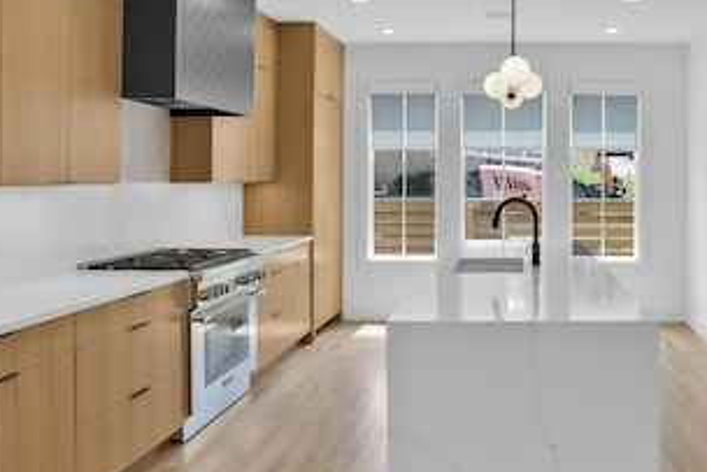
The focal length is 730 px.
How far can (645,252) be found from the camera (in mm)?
6668

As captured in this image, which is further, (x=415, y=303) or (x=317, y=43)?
(x=317, y=43)

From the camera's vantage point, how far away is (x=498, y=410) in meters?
2.50

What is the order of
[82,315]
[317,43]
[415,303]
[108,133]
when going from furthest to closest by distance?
[317,43], [108,133], [82,315], [415,303]

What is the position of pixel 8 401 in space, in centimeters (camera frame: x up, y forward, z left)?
(-54, 282, 112)

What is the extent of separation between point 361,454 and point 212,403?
1035 mm

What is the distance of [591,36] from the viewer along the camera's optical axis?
20.3 feet

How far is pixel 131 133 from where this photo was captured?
4.70 meters

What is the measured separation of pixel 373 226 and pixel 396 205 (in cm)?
30

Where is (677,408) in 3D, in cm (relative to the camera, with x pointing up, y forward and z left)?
(-106, 423, -197)

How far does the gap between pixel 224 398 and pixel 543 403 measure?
2.60 meters

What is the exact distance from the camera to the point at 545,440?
2.47m

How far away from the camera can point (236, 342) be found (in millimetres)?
4762

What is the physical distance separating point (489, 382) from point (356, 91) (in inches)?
197

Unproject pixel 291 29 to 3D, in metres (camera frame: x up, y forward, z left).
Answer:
(1.73, 6.19, 0.48)

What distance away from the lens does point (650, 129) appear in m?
6.56

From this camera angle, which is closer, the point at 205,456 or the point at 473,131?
the point at 205,456

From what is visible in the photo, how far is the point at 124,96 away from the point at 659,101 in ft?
15.6

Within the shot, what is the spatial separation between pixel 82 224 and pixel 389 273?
11.0 feet

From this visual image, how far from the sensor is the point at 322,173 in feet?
21.0

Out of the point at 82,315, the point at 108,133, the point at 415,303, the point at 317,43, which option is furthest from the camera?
the point at 317,43

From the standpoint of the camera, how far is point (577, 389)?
8.00 ft

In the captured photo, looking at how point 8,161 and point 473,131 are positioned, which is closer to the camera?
point 8,161
